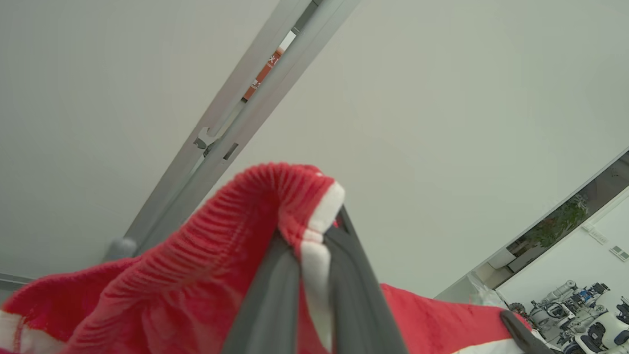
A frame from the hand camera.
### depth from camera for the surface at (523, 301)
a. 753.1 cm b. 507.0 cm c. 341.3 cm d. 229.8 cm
c. 341.3 cm

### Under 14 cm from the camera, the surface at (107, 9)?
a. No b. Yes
a. No

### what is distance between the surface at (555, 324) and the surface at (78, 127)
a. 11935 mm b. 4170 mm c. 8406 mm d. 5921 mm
b. 4170 mm

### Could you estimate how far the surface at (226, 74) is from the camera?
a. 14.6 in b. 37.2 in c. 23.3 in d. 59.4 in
a. 14.6 in

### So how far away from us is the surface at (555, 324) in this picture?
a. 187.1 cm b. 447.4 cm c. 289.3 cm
c. 289.3 cm

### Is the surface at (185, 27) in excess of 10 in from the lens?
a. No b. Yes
b. Yes

